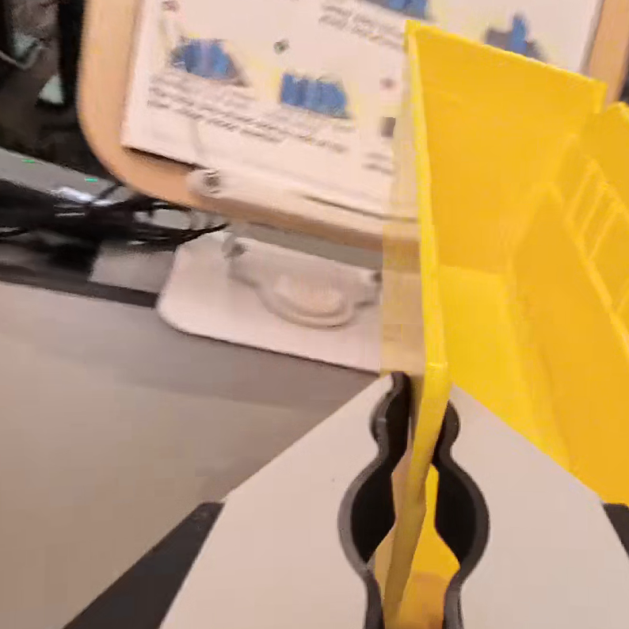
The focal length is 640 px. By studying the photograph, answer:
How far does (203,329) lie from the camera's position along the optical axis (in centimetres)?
52.0

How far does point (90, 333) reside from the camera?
0.489 meters

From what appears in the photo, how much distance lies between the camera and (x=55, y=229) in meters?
0.582

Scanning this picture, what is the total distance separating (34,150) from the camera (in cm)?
213.0

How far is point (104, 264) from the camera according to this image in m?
0.566

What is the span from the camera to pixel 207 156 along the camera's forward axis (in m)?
0.429

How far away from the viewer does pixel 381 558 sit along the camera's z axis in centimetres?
14.9

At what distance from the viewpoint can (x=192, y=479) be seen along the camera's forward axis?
391 millimetres

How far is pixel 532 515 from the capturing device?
0.085 meters
